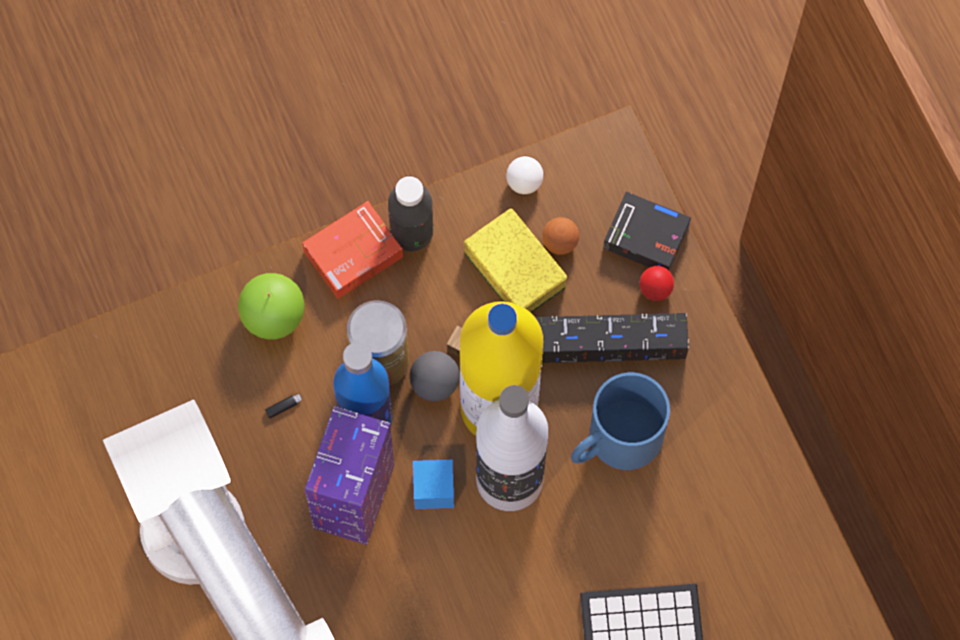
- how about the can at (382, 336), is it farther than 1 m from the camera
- yes
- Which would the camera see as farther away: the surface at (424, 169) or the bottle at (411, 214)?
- the surface at (424, 169)
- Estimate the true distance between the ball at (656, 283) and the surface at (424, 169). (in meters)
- 0.92 m
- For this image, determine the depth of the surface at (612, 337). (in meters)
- 2.95 m
